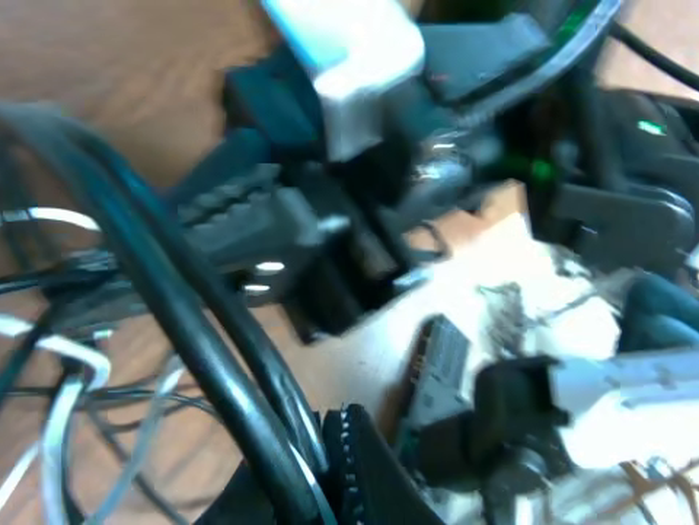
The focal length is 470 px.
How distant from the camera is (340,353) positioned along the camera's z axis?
0.47m

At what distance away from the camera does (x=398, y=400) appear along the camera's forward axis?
49.3 centimetres

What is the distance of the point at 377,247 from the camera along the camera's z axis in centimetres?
15.9

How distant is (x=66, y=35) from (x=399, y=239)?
460 mm

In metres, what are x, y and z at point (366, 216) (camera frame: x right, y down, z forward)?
(0.005, -0.015, 0.159)

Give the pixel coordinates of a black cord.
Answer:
(179, 315)

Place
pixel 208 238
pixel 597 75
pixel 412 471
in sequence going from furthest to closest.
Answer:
pixel 412 471 → pixel 597 75 → pixel 208 238

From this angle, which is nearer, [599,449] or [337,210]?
[337,210]

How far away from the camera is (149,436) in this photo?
29.9 cm

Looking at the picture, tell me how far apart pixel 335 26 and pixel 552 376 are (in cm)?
31.0

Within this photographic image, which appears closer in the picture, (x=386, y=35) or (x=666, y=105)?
(x=386, y=35)

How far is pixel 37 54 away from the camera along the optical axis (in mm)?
408

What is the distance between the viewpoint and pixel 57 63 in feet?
1.37

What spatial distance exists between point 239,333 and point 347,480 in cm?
2.6

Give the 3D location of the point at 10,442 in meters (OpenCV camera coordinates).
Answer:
(-0.195, 0.104, 0.259)

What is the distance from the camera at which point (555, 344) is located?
2679 millimetres

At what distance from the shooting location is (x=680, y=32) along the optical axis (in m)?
0.65

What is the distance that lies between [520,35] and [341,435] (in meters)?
0.14
